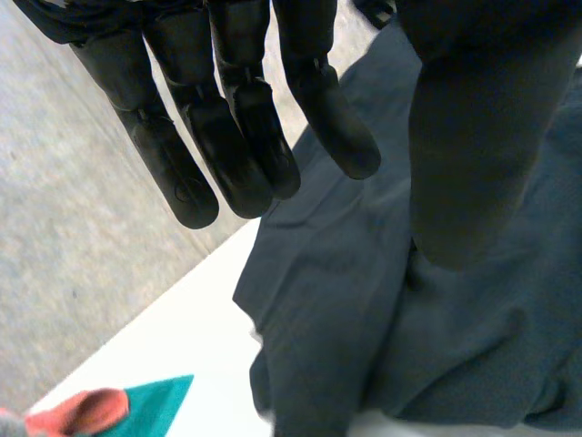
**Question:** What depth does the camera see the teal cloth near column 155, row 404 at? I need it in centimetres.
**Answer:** It's 37.0 cm away.

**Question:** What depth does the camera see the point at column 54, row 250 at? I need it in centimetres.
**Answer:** It's 54.3 cm away.

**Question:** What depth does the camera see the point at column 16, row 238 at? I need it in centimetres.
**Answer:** It's 51.1 cm away.

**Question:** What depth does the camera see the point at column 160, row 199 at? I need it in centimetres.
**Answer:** It's 63.3 cm away.

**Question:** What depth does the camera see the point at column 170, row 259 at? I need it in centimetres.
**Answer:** It's 65.3 cm away.

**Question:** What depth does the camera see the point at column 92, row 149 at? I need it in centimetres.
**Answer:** It's 56.0 cm away.

